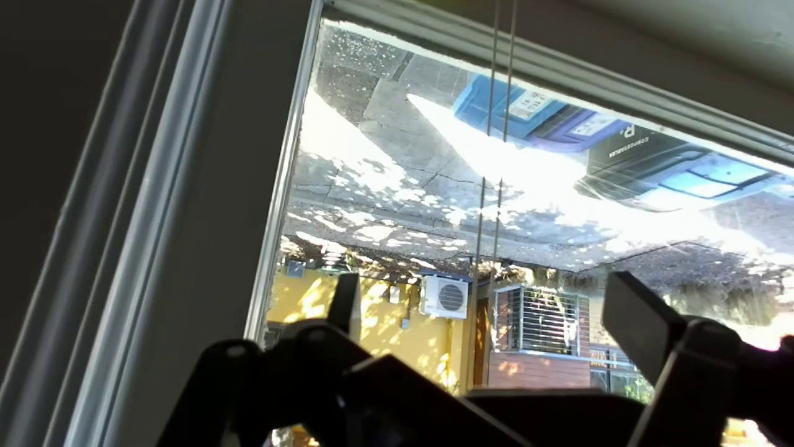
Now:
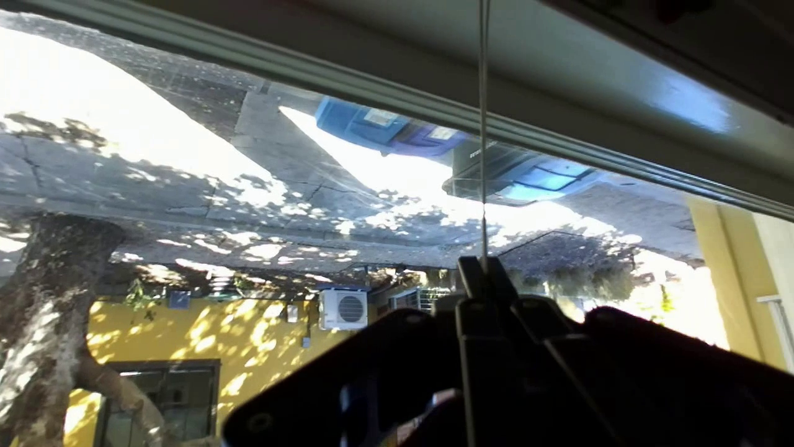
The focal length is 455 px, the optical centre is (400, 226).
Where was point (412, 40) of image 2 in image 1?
[675, 45]
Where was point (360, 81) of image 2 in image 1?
[619, 91]
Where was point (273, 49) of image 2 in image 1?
[544, 57]
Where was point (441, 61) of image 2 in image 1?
[701, 68]
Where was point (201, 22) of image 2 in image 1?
[484, 31]
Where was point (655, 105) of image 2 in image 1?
out of view
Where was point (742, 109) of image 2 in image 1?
out of view
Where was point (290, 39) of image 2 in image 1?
[561, 47]
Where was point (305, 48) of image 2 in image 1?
[573, 56]
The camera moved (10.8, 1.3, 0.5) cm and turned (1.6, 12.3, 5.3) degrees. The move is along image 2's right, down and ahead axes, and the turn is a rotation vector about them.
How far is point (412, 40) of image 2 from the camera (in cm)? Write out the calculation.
Same point in image 1: (675, 45)
Lens distortion: small
Without the rotation = (675, 45) rotated by (-1.6, -12.3, -5.3) degrees = (539, 58)
Disparity in x = 539 - 412 = 127 px
Pixels from centre = 539 - 400 = 139 px
Depth = (focal length * move right - pixels from centre * move ahead) / disparity = (455 * 10.8 - 139 * 0.5) / 127 = (4914 - 69.5) / 127 = 4844.5 / 127 = 38.1 cm
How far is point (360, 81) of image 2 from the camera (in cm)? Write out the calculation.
Same point in image 1: (619, 91)
Lens distortion: small
Without the rotation = (619, 91) rotated by (-1.6, -12.3, -5.3) degrees = (496, 100)
Disparity in x = 496 - 360 = 136 px
Pixels from centre = 496 - 400 = 96 px
Depth = (focal length * move right - pixels from centre * move ahead) / disparity = (455 * 10.8 - 96 * 0.5) / 136 = (4914 - 48) / 136 = 4866 / 136 = 35.8 cm
